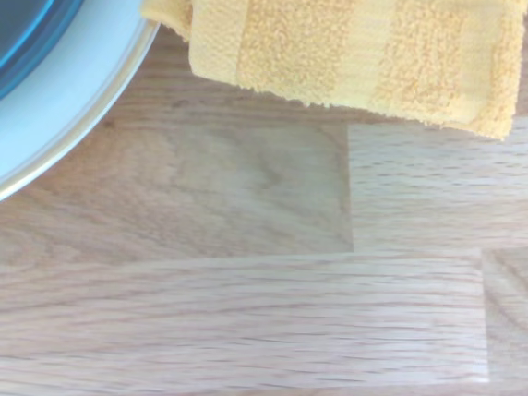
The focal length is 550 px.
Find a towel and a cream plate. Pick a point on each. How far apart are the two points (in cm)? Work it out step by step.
Towel: at (402, 35), depth ≈ 17.8 cm
Cream plate: at (56, 105), depth ≈ 19.0 cm
Gap in the image plane ≈ 11.7 cm
Depth gap = 19.0 - 17.8 = 1.2 cm
Distance = sqrt(gap in the image plane^2 + depth gap^2) = sqrt(11.7^2 + 1.2^2) = 11.8 cm
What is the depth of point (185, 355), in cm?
21.0
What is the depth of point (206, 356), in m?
0.211
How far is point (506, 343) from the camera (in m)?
0.213
